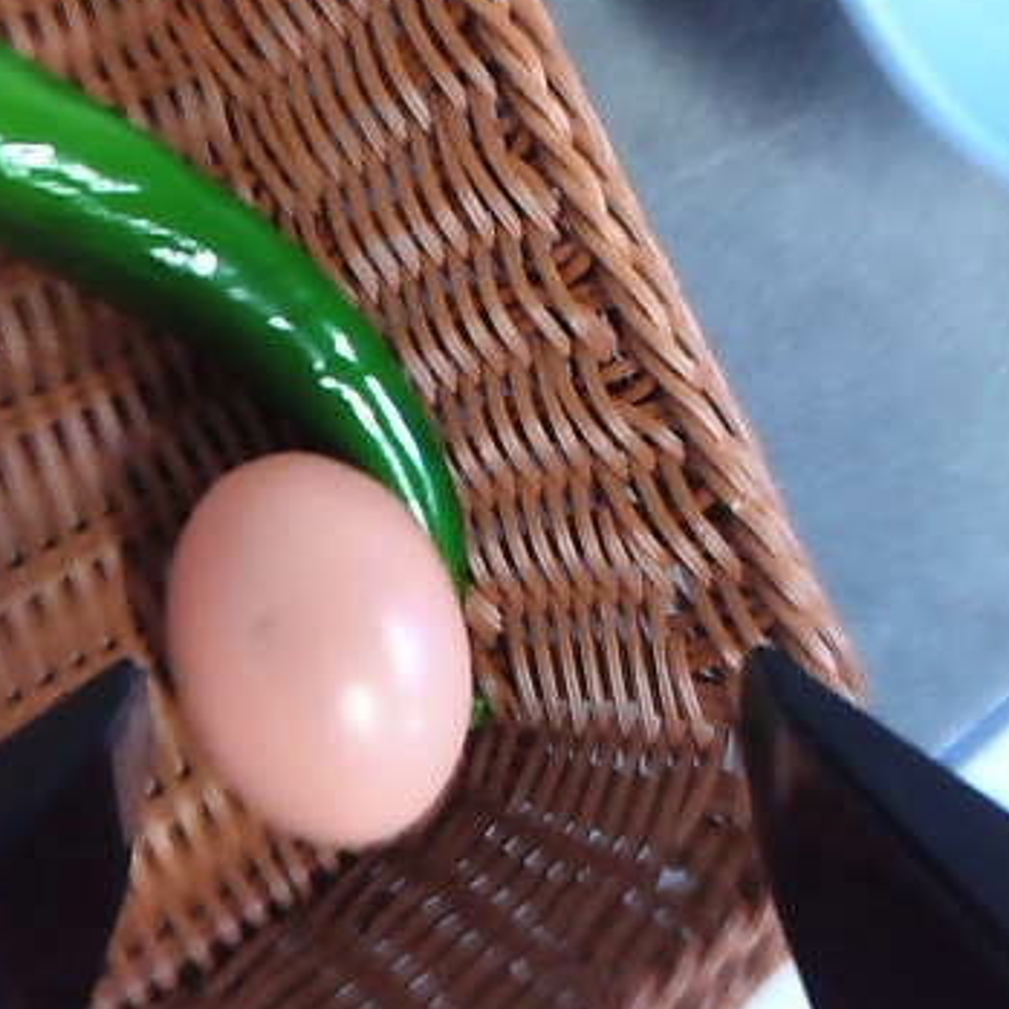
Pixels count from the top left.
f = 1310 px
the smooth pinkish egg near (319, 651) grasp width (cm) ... 4
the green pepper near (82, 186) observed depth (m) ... 0.19
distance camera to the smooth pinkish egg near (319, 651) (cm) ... 18
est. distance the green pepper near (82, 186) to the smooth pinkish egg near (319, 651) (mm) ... 76
